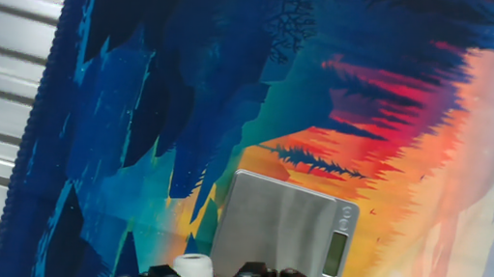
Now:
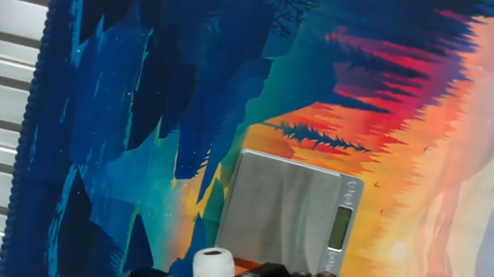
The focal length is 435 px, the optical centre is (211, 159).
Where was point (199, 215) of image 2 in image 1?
[192, 236]
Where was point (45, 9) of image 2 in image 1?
[54, 28]
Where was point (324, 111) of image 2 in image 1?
[319, 136]
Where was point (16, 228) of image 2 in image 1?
[7, 240]
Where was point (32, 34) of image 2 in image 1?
[39, 52]
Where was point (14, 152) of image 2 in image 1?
[11, 165]
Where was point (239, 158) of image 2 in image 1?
[233, 179]
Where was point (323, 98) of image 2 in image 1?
[319, 123]
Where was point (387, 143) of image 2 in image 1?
[383, 170]
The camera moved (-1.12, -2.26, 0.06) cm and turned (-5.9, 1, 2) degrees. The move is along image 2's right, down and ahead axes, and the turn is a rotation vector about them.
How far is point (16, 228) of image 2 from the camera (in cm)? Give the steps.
Same point in image 1: (7, 240)
Lens distortion: small
Without the rotation = (7, 240) rotated by (5.9, -1, -2) degrees = (3, 202)
Parallax in y = 202 - 228 = -26 px
Pixels from centre = 202 - 159 = 43 px
Depth = (focal length * move down - pixels from centre * move ahead) / parallax = (435 * (-2.26) - 43 * 0.06) / (-26) = (-983.1 - 2.58) / (-26) = -985.68 / (-26) = 37.9 cm
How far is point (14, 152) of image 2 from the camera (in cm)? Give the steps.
Same point in image 1: (11, 165)
Lens distortion: small
Without the rotation = (11, 165) rotated by (5.9, -1, -2) degrees = (1, 127)
Parallax in y = 127 - 152 = -25 px
Pixels from centre = 127 - 159 = -32 px
Depth = (focal length * move down - pixels from centre * move ahead) / parallax = (435 * (-2.26) - (-32) * 0.06) / (-25) = (-983.1 - (-1.92)) / (-25) = -981.18 / (-25) = 39.2 cm
